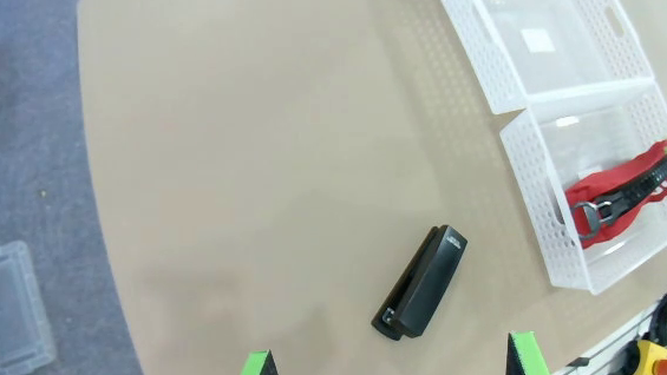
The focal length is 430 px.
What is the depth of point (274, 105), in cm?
41.3
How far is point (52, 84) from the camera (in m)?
1.156
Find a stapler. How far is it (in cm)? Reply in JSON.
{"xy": [422, 283], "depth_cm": 37.7}
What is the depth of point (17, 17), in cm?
114.5
